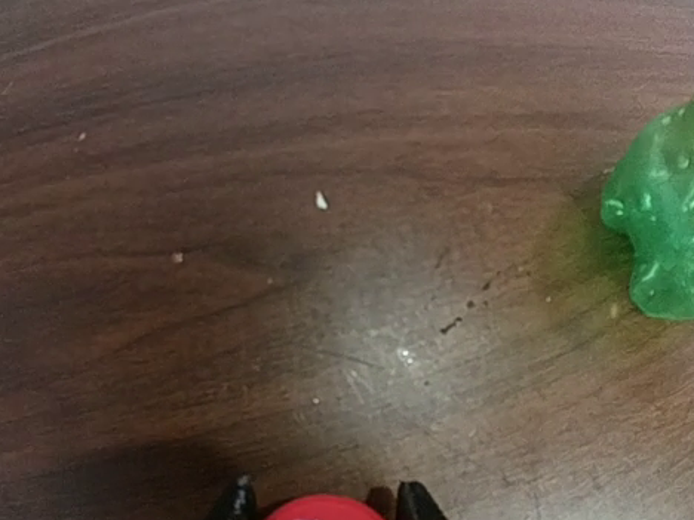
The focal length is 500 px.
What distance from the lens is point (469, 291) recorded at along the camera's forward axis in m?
0.122

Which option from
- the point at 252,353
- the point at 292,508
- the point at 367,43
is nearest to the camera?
the point at 292,508

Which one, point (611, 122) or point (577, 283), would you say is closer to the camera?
point (577, 283)

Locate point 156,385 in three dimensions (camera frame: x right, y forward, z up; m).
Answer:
(-0.043, 0.106, -0.029)

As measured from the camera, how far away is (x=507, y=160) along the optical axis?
137mm

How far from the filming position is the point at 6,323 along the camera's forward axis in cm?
10.5

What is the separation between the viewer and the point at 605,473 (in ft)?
0.359

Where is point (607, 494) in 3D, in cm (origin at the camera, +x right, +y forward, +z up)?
(6.7, 10.7, -6.0)

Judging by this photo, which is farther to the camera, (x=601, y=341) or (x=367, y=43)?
(x=367, y=43)

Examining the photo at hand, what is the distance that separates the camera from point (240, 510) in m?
0.081

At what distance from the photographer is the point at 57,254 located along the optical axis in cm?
11.3

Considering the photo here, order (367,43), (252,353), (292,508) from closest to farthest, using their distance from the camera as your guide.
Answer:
(292,508) < (252,353) < (367,43)

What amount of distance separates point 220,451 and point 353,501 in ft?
0.115

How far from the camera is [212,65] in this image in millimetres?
138

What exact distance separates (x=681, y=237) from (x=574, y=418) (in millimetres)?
51

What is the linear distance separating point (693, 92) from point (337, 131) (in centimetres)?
15.1

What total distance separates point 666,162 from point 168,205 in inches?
4.86

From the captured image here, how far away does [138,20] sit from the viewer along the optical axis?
0.143 m

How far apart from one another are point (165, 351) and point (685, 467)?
0.471ft

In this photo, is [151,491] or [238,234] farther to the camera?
[238,234]

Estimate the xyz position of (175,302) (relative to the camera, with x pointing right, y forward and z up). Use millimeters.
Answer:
(-41, 113, -10)

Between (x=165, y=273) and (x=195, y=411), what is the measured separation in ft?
0.111

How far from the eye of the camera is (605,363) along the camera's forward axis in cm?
11.9
